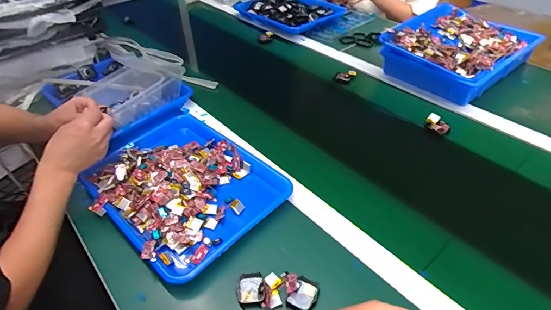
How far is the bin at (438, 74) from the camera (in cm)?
89.8
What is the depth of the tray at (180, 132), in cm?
63.4
